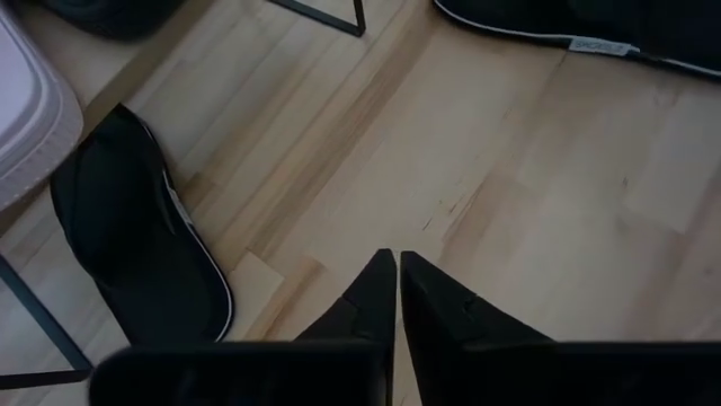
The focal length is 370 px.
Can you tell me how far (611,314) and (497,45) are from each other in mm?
245

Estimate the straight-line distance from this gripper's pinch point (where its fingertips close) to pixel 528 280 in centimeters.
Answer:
19.3

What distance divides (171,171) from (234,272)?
0.126 meters

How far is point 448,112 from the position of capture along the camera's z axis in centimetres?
32.2

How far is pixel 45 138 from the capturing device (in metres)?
0.160

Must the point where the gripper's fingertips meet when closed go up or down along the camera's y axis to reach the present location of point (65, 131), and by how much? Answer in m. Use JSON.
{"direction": "up", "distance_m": 0.054}

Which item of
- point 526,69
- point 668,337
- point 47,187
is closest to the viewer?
point 668,337

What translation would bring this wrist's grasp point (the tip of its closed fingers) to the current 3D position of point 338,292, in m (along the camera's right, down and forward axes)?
(-0.029, 0.048, 0.174)

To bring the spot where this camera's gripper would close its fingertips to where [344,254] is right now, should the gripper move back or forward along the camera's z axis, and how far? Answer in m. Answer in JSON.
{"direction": "forward", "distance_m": 0.184}

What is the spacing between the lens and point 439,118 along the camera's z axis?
0.321 metres

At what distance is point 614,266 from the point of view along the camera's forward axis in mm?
258

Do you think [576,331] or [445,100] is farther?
[445,100]

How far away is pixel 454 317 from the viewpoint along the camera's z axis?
0.066 meters

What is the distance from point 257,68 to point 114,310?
260mm

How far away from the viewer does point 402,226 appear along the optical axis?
11.54 inches

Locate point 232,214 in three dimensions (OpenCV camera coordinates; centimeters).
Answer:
(-11.5, 0.7, 32.2)

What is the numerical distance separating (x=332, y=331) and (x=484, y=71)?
32.7 cm

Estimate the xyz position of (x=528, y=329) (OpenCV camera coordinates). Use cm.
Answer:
(2.8, 2.1, 6.1)

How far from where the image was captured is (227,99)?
1.212 feet

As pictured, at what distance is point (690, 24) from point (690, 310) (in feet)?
0.751

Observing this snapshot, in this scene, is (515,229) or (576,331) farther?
(515,229)

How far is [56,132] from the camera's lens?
0.164 meters

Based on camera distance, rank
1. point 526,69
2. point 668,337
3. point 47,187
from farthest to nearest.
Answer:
point 47,187 → point 526,69 → point 668,337

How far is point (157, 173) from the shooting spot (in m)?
0.317

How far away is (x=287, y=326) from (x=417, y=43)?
0.933 ft

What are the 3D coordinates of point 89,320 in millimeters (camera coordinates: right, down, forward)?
(-236, 99, 311)

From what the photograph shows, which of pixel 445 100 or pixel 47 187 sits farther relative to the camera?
pixel 47 187
